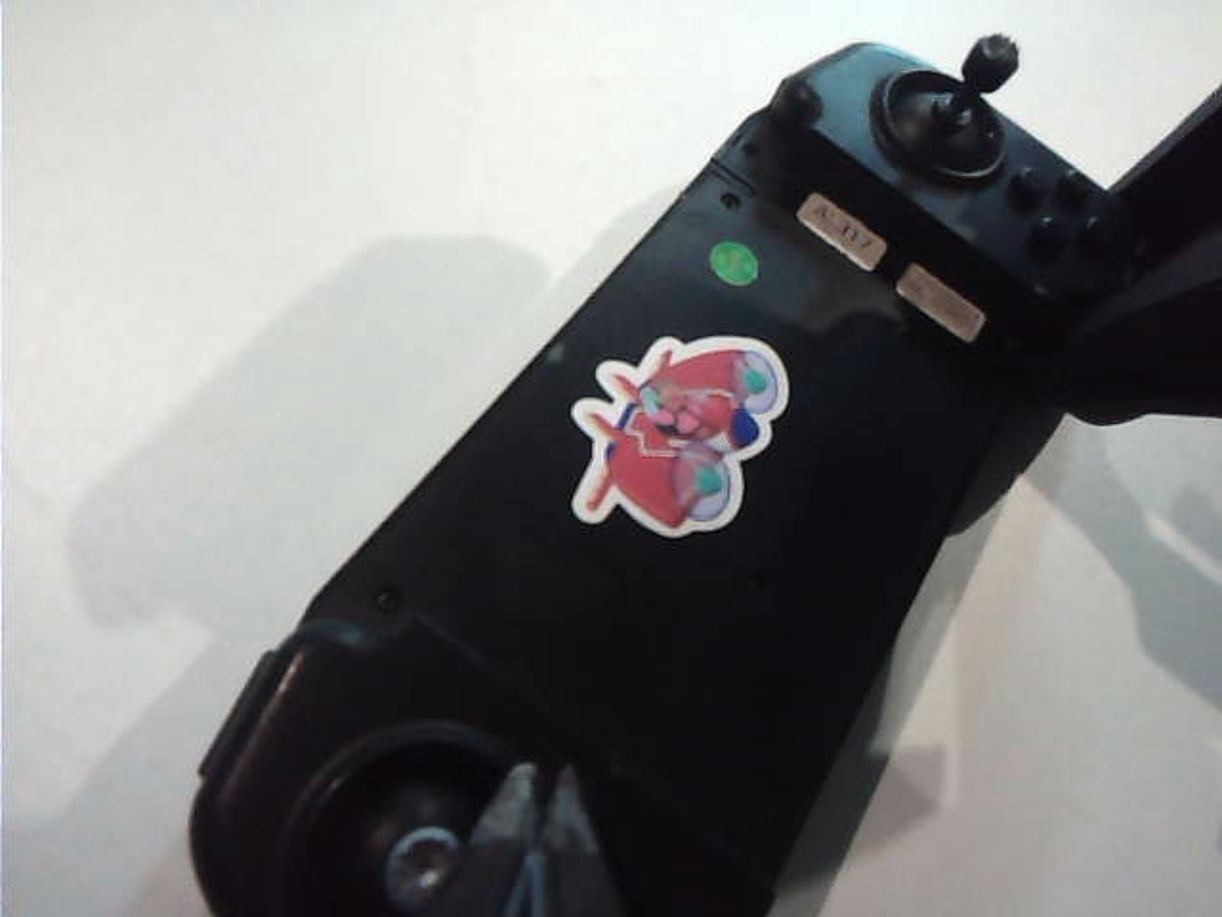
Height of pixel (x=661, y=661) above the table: 3.4 centimeters
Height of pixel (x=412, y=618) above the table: 3.4 centimeters
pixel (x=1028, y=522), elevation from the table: 0.0 centimeters
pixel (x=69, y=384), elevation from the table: 0.0 centimeters
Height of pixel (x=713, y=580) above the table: 3.3 centimeters
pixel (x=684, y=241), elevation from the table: 2.7 centimeters
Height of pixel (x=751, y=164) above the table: 2.7 centimeters
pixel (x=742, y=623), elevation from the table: 3.4 centimeters
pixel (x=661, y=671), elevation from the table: 3.4 centimeters
